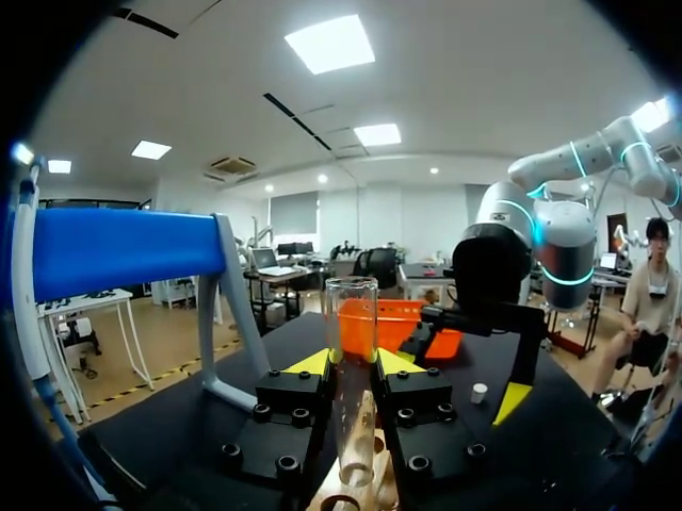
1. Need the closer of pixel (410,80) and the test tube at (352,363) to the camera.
The test tube at (352,363)
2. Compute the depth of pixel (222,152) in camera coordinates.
Around 2.87 m
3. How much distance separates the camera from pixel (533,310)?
Around 0.15 m
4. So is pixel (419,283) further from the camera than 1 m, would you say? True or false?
True
